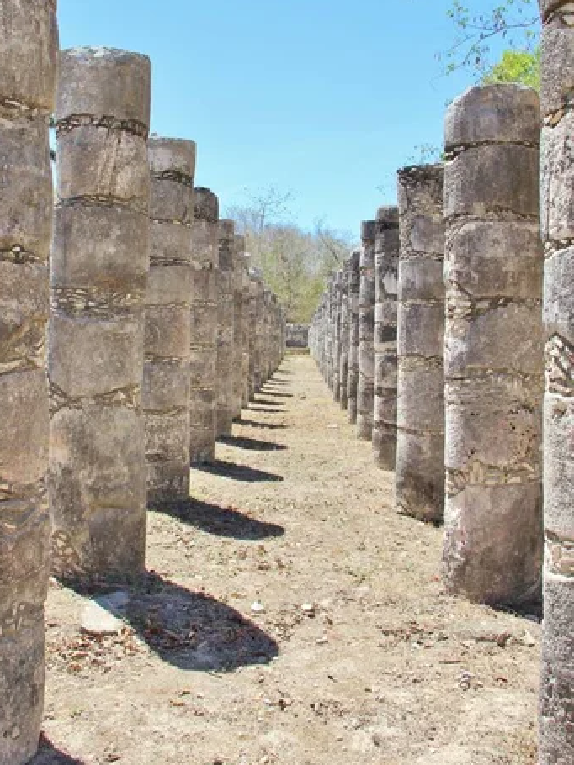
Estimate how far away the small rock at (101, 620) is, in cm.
647.9
